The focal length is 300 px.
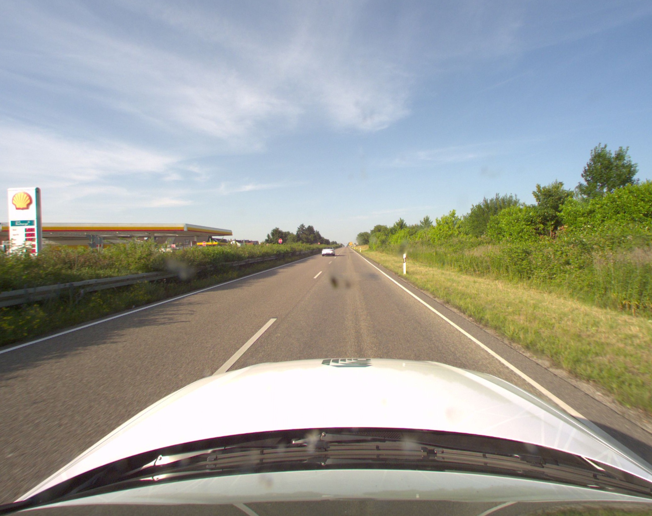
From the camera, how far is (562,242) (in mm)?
13348

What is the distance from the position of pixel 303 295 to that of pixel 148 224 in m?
43.1

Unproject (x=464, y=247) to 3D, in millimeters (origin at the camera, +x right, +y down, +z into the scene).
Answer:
(12482, -890, 26117)

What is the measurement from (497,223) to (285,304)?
93.6 ft

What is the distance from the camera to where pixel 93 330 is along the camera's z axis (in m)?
5.94

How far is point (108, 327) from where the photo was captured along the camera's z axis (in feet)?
20.2

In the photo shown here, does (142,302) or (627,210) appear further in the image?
(627,210)

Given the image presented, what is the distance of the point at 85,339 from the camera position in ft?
17.8

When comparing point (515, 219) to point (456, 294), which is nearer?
point (456, 294)

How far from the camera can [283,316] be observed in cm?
672

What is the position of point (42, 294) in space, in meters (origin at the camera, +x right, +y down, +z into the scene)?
(-5.90, 0.73, 6.65)

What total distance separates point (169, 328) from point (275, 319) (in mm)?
1998

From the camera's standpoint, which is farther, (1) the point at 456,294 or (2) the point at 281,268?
(2) the point at 281,268

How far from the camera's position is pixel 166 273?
10673mm

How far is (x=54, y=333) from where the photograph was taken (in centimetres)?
578

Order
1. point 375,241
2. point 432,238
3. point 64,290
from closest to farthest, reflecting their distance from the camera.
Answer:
point 64,290 < point 432,238 < point 375,241

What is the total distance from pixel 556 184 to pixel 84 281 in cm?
3426

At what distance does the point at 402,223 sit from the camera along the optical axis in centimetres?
5773

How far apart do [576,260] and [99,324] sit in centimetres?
1497

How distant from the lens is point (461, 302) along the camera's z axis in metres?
7.42

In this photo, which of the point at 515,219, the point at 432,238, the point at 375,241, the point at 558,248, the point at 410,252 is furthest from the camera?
the point at 375,241

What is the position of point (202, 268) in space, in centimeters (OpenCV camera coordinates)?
(-540, 45, 1353)

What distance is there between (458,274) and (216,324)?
12560 millimetres
